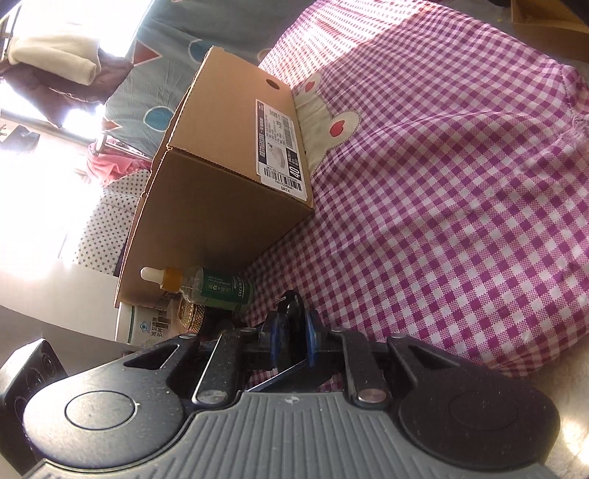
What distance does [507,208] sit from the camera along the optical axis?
86 millimetres

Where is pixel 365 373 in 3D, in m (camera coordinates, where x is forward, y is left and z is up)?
(0.067, -0.020, -0.033)

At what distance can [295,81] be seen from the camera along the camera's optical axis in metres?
0.290

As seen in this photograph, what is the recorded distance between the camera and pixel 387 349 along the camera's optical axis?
83 millimetres

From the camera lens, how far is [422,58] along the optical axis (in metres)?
0.138

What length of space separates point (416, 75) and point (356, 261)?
0.128 m

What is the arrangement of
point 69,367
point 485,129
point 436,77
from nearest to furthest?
point 485,129 < point 436,77 < point 69,367

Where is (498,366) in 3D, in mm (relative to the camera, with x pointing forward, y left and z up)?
(78, -81, -45)

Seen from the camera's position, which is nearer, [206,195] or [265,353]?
[265,353]

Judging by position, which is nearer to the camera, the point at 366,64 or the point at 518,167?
the point at 518,167

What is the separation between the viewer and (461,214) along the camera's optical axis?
0.103 m

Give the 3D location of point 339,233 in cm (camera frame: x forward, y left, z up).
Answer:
(16.4, -2.8, 1.1)

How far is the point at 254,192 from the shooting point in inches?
6.53

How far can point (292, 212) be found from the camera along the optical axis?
0.187 m

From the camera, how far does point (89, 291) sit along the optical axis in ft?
2.753

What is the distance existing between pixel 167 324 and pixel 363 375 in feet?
0.902

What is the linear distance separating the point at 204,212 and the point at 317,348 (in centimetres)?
12.2

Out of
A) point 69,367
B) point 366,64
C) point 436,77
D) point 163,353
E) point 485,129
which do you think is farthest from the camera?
point 69,367

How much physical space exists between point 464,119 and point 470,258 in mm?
68

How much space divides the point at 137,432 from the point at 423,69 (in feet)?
0.707

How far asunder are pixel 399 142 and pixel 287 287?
119mm

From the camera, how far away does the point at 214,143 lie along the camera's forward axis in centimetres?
15.2

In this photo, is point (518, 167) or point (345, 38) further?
point (345, 38)
